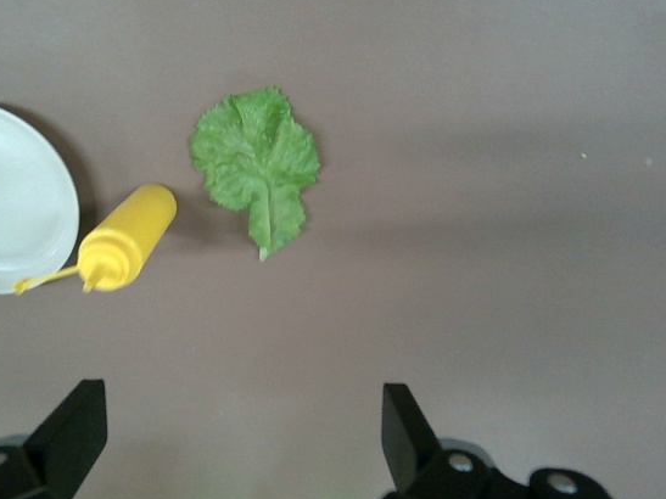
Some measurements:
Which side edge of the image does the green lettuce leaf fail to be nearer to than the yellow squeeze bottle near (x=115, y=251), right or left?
left

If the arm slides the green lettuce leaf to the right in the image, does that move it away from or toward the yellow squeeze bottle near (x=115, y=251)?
away from

